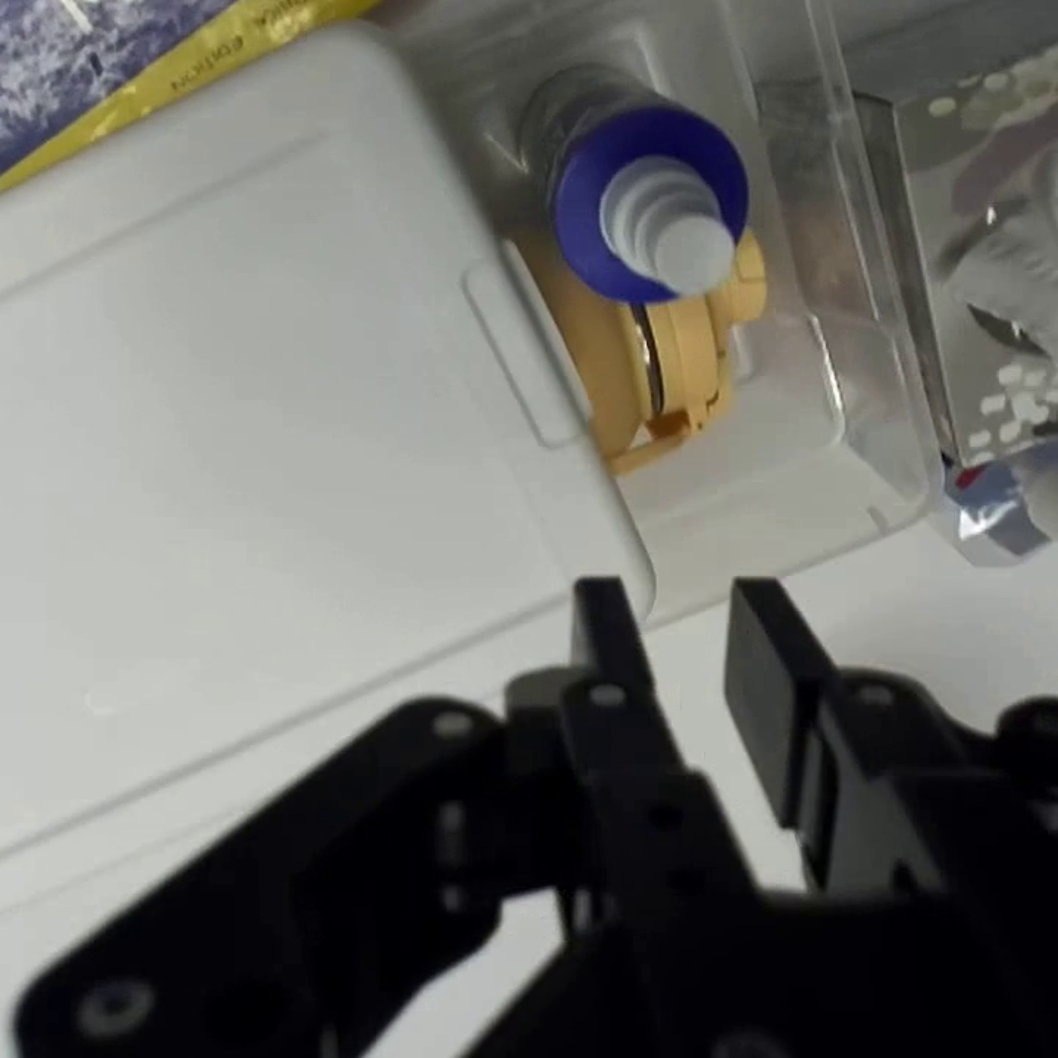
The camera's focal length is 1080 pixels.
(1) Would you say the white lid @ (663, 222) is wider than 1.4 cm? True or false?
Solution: true
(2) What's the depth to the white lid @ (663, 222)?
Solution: 24.3 cm
